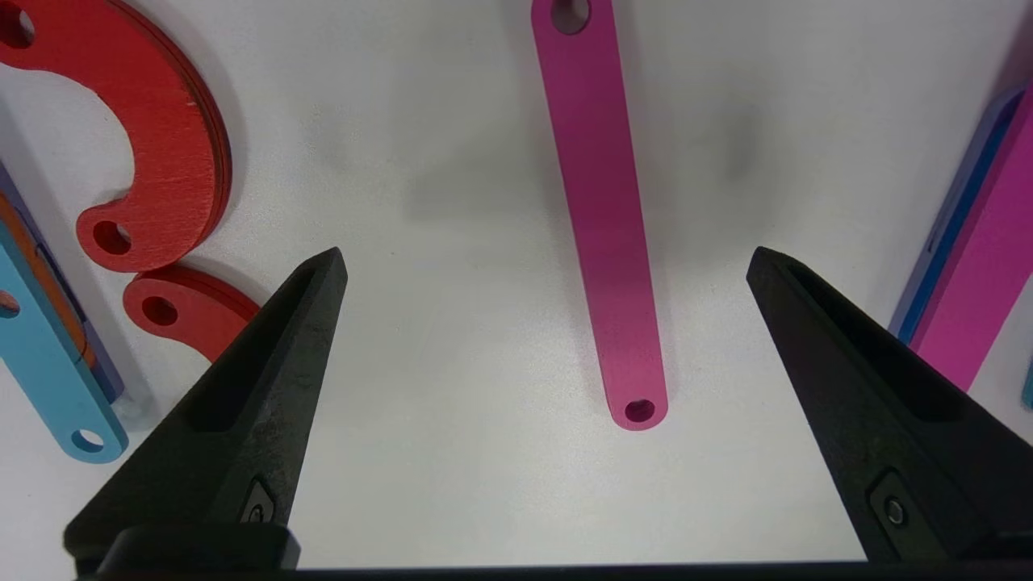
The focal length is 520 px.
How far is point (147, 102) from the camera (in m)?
0.12
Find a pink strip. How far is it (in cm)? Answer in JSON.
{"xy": [579, 57], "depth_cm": 11.8}
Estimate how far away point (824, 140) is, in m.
0.13
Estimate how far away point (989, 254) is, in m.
0.13
